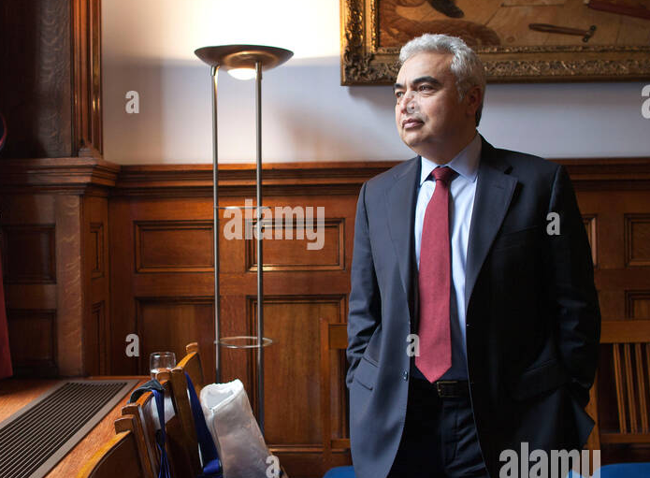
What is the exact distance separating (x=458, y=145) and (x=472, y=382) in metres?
0.62

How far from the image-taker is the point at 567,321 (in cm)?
208

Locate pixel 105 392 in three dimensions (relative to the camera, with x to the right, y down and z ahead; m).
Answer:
(-0.80, 0.56, 2.90)

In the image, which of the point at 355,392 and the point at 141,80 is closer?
the point at 355,392

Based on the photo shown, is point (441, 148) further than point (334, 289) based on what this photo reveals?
No

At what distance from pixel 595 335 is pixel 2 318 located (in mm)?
2072

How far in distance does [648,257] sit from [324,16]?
1779mm

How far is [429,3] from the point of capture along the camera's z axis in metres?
3.64

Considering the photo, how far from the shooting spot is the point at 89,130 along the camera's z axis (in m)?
3.40

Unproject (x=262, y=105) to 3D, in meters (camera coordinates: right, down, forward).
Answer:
(-0.28, -0.60, 3.65)

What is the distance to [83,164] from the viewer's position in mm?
3122

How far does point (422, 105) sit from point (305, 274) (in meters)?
1.60

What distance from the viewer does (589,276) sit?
2097mm

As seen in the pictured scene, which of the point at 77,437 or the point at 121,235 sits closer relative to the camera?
the point at 77,437

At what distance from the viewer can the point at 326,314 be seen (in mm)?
3619

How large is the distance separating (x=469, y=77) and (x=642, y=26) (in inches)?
75.2

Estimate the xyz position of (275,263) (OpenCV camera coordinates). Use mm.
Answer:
(-223, 109, 3622)

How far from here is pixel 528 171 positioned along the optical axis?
214 cm

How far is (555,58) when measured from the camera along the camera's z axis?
3654 mm

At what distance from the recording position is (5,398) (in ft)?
9.13

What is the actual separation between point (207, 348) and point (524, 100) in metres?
1.79
